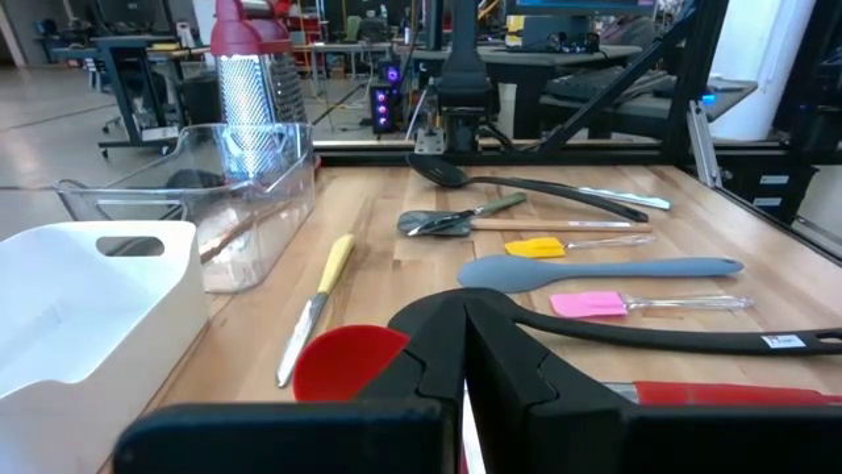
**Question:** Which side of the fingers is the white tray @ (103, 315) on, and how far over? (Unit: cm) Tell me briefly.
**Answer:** Should be 24.2 cm left.

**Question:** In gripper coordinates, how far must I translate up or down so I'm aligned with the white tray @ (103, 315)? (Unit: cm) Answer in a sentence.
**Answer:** It's 9.8 cm down in the gripper's frame.

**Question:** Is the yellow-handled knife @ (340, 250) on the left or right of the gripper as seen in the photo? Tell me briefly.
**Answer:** Left, judging by the image.

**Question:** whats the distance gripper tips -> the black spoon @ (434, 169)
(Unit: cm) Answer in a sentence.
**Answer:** I estimate 38.6 cm.

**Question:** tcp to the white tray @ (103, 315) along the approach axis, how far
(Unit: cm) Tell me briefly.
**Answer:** 16.9 cm forward.

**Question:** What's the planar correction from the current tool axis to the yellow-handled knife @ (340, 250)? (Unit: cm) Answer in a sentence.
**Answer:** Shift 7.9 cm left and 7.0 cm down.

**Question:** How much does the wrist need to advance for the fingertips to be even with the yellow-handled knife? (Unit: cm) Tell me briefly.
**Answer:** Approx. 22.4 cm.

